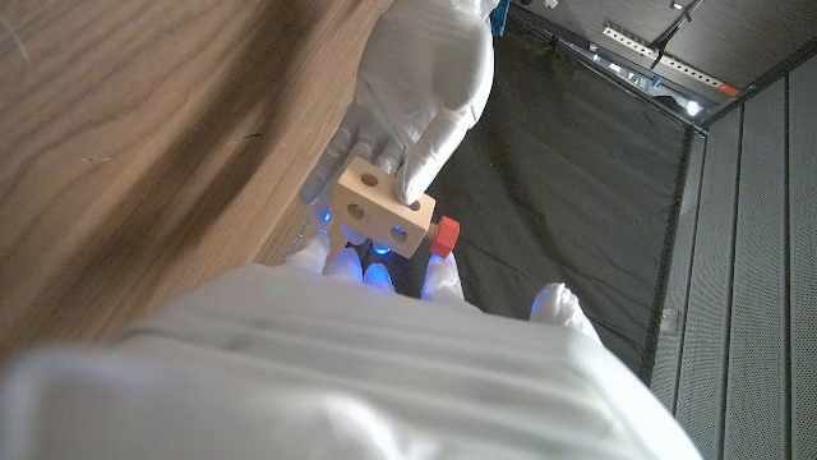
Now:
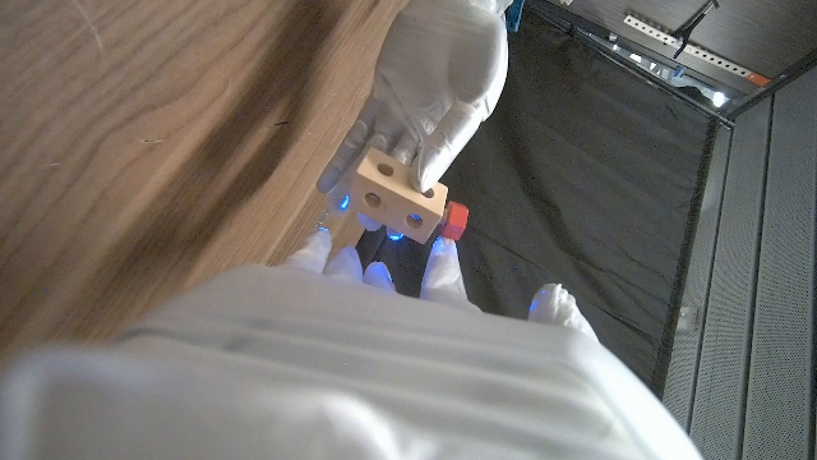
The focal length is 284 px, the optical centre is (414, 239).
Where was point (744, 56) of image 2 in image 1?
[716, 68]
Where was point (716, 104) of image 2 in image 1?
[691, 113]
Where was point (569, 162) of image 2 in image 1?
[553, 170]
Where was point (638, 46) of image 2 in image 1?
[617, 56]
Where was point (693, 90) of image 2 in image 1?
[669, 99]
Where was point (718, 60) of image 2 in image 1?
[691, 71]
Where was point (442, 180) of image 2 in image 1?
[428, 192]
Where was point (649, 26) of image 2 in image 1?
[627, 37]
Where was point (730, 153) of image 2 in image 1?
[705, 160]
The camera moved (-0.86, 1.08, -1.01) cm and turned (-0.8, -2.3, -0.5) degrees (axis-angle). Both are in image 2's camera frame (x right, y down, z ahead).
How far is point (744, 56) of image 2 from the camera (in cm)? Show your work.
Same point in image 1: (716, 68)
Lens distortion: small, but non-square pixels can throw off triangulation
Estimated depth ≈ 150.4 cm
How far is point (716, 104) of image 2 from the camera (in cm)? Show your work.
Same point in image 1: (691, 113)
Lens distortion: small, but non-square pixels can throw off triangulation
Estimated depth ≈ 174.5 cm
